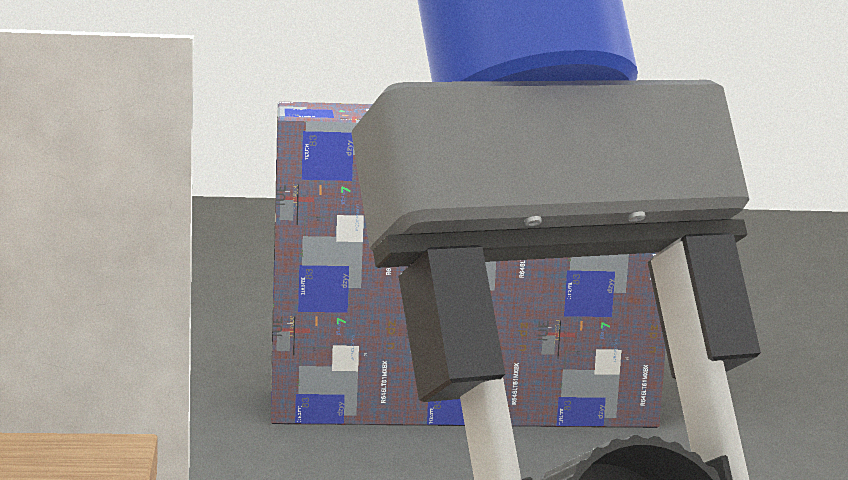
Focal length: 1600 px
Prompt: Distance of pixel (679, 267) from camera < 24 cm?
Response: no

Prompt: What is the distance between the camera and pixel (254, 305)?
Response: 409 cm from the camera.

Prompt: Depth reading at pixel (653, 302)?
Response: Approximately 327 cm.

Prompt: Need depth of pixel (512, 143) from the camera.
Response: Somewhere near 46 cm.

